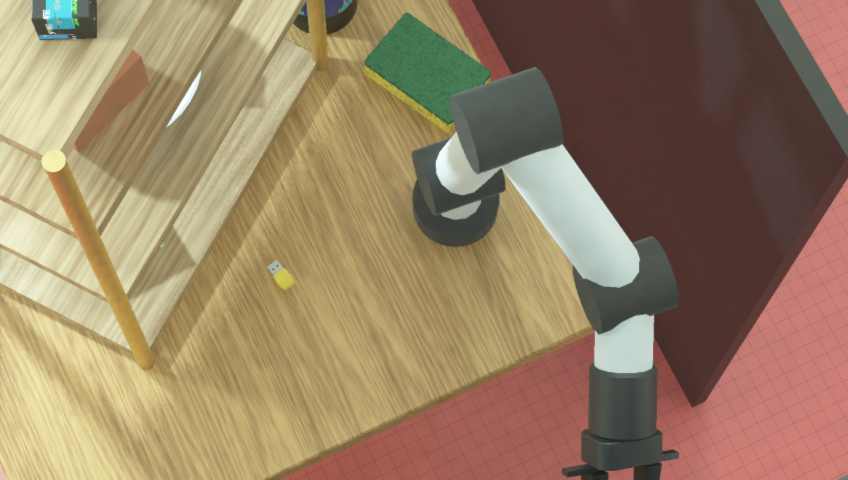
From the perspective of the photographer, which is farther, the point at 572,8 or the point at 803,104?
the point at 572,8

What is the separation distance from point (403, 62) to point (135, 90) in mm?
448

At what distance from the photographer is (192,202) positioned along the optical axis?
1910 millimetres

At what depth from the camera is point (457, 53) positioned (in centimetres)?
195.2

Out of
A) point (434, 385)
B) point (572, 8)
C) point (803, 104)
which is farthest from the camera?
point (572, 8)

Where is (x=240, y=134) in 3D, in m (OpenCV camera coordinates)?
(-0.182, -0.105, 1.933)

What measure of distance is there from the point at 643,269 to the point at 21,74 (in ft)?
1.788

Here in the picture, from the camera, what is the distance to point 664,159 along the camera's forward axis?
7.271 feet

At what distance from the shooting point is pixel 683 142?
2.123 m

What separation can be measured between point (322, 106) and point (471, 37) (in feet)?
2.670

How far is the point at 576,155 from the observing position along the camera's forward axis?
258.3 cm

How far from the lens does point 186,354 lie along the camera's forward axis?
1879 mm

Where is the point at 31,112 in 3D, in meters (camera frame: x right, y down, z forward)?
(-0.276, -0.090, 1.372)

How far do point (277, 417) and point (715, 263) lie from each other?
1.961 feet

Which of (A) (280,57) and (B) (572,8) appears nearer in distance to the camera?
(A) (280,57)

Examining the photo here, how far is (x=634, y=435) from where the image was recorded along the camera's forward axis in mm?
1650

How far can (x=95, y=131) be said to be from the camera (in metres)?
1.548
